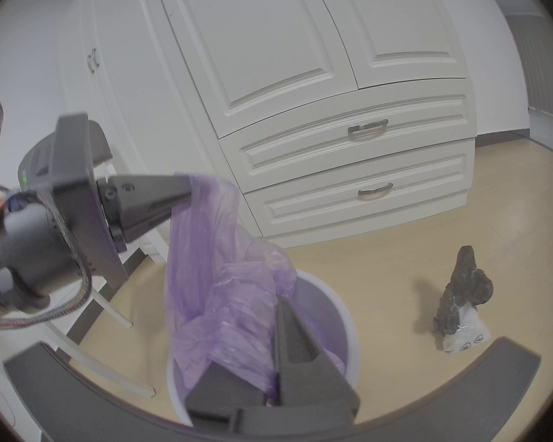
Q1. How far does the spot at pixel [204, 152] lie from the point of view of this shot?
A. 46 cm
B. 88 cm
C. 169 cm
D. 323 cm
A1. A.

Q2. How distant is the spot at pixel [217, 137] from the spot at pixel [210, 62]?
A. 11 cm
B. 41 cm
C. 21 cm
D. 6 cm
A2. C.

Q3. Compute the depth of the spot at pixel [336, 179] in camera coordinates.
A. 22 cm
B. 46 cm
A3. B.

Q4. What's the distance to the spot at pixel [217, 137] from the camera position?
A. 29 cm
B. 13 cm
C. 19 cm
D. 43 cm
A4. D.

